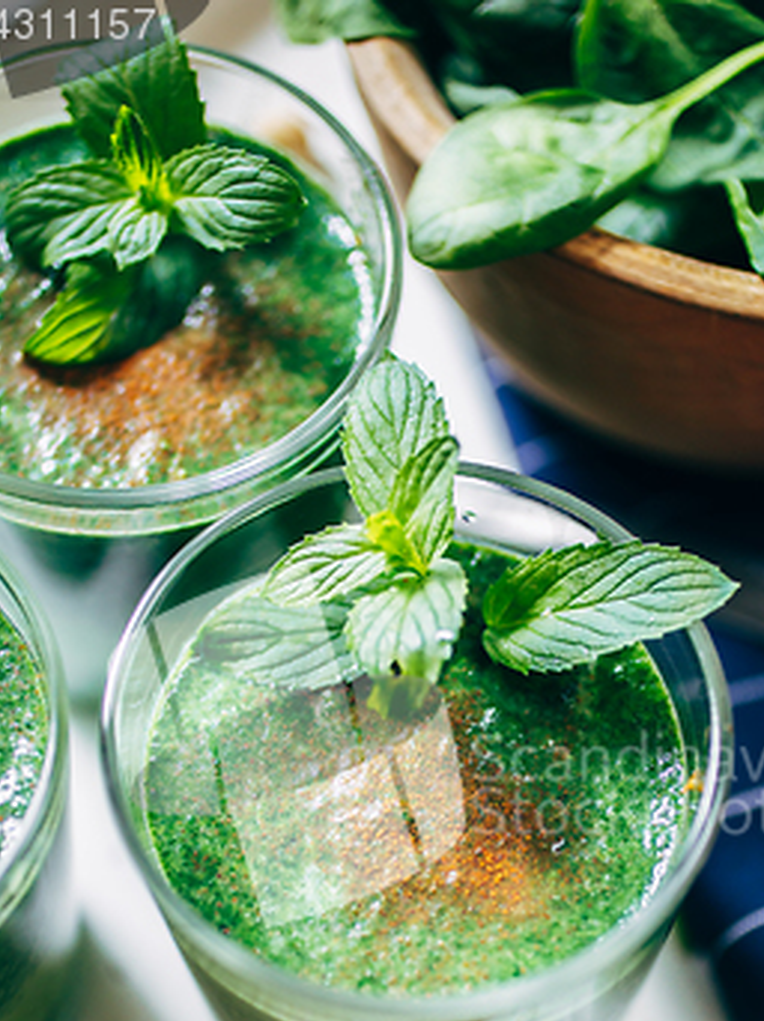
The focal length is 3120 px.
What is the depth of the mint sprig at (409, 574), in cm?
43.8
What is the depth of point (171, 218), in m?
0.479
